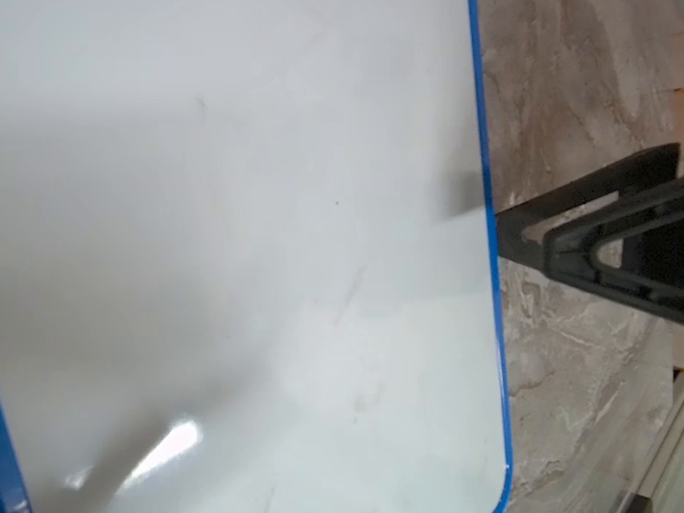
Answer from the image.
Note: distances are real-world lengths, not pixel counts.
Q1. Straight-line distance, the point at (487, 302) to the point at (567, 372)? Reply in plain English.
A1. Estimated: 11.8 centimeters.

Q2. Distance of the point at (127, 257) from the lens? Reply in plain English.
A2. About 10.1 centimeters.

Q3. Check whether the point at (567, 372) lies at a greater depth than the point at (13, 54). Write 1 for yes and 0 for no.
A3. 1

Q4. How far away from the viewer does the point at (410, 460) sit? Reply in plain English.
A4. The camera is 19.6 centimeters from the point at (410, 460).

